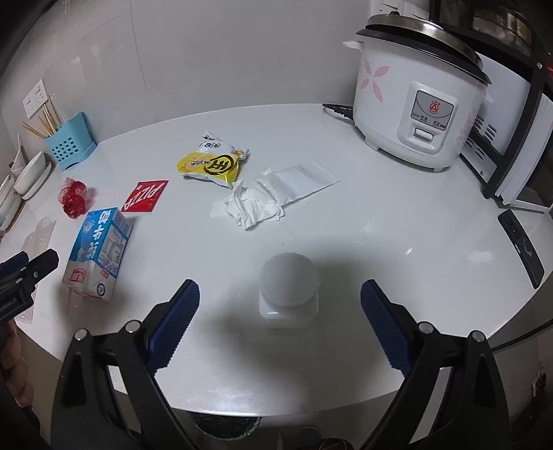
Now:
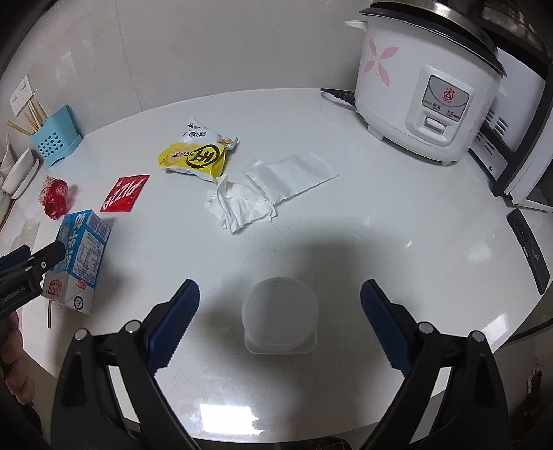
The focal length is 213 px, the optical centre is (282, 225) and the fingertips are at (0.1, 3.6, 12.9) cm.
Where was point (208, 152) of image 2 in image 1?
[223, 161]
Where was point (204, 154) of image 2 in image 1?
[220, 163]
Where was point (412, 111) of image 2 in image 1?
[403, 124]
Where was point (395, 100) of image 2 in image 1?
[388, 114]
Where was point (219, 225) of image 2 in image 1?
[235, 222]
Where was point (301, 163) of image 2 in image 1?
[305, 172]
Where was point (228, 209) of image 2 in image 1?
[243, 209]
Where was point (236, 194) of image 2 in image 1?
[249, 196]
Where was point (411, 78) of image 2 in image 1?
[401, 93]
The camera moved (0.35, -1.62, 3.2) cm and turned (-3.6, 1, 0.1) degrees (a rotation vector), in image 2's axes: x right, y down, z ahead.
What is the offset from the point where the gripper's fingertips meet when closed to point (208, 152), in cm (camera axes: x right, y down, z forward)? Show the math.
In image 1: (223, 161)
Lens distortion: too large to triangulate
Depth by eye ≈ 23.6 cm
Right of the camera ≈ -9.0 cm
Down from the camera ≈ -8.8 cm
From the fingertips = (right, down, depth) - fingertips = (-9.0, -8.8, 23.6) - (0.1, 3.6, 12.9) = (-9.1, -12.4, 10.7) cm
Between the fingers? no
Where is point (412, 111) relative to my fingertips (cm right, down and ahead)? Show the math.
In image 1: (403, 124)
Lens distortion: too large to triangulate
Depth by eye ≈ 20.2 cm
Right of the camera ≈ 16.3 cm
Down from the camera ≈ -14.2 cm
From the fingertips = (right, down, depth) - fingertips = (16.3, -14.2, 20.2) - (0.1, 3.6, 12.9) = (16.2, -17.8, 7.3) cm
Between the fingers? no
